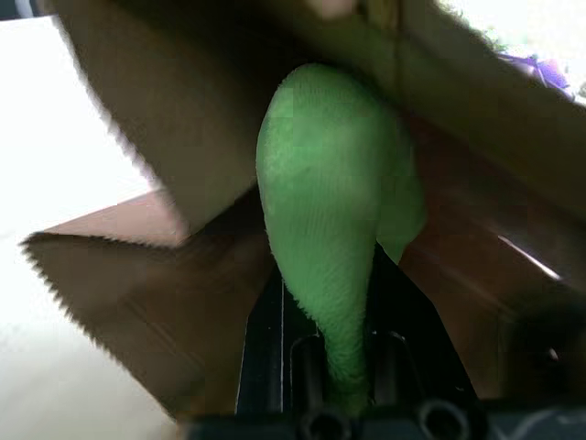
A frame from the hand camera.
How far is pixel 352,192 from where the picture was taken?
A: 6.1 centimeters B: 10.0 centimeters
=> A
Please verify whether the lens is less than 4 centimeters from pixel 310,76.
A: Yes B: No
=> B
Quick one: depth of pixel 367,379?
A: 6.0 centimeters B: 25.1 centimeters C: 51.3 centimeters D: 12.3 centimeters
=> A
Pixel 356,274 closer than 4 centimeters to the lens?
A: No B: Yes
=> A
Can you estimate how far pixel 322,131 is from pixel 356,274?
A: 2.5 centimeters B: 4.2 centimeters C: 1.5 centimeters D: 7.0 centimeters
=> A
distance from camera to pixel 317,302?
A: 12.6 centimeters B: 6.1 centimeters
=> B
